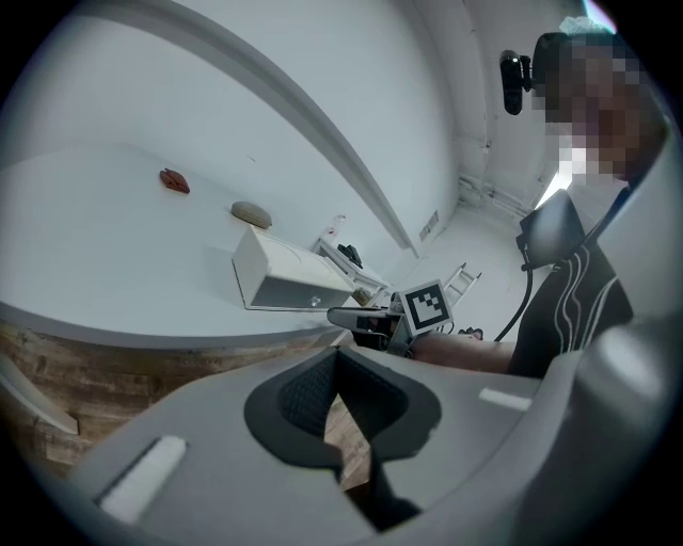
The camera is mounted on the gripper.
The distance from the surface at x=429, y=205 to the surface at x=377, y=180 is 1.36 m.
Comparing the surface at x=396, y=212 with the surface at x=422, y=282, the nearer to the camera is the surface at x=396, y=212.
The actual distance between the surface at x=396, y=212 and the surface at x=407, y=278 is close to 1.97 m.
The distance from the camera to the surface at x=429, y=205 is 2.21 m.
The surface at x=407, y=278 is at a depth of 3.41 m.
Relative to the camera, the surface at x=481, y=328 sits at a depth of 2.33 m.
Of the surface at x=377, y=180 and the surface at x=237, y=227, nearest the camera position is the surface at x=237, y=227.
